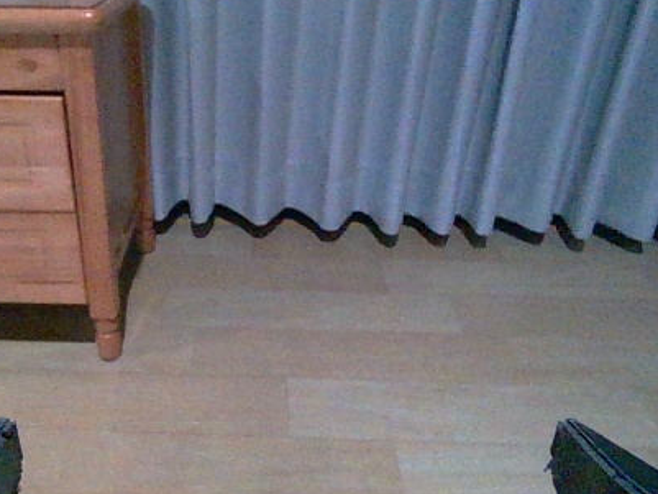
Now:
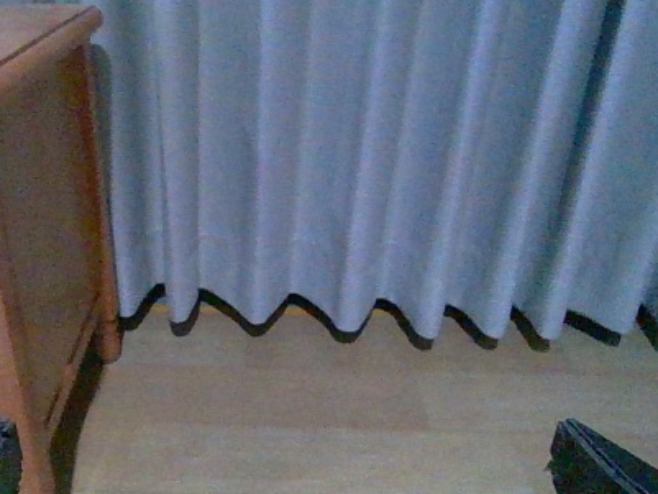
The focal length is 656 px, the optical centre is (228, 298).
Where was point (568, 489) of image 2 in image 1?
on the gripper
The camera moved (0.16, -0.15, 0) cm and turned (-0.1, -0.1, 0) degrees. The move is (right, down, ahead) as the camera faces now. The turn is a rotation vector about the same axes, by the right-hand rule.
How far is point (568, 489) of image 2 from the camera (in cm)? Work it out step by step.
Match in image 1: it moves with the camera, so can't triangulate
Depth ≈ 9.7 cm
